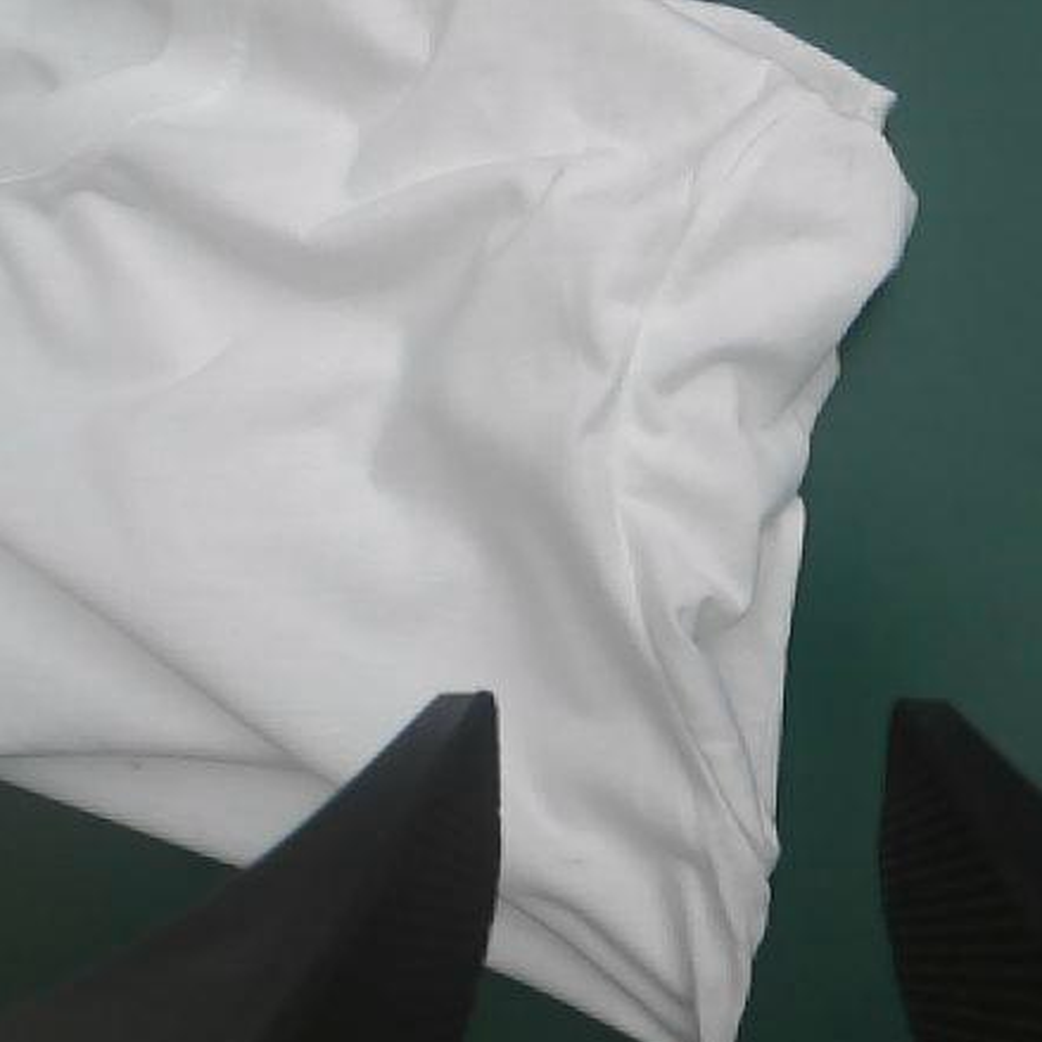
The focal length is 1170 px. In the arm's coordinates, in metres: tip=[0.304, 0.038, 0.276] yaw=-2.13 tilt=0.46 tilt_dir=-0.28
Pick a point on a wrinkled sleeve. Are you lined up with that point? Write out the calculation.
Wrinkled sleeve: pixel (708, 430)
Where the gripper would land: (773, 650)
Error right in the image: about -0.018 m
Error up in the image: about 0.059 m
Image right, in the arm's axes = (cos(yaw), sin(yaw)) = (cos(-2.13), sin(-2.13)) = (-0.531, -0.848)
Image up, in the arm's axes = (-sin(yaw), cos(yaw)) = (0.848, -0.531)
Move = error right * image right + error up * image up = -0.018 * (-0.531, -0.848) + 0.059 * (0.848, -0.531) = (0.060, -0.016) m
Goal = tip + move = (0.304, 0.038) + (0.060, -0.016) = (0.364, 0.022) m
Distance to move = sqrt(0.060^2 + (-0.016)^2) = 0.062 m
Lined up (within 0.02 m)? 0.062 >= 0.02, so no
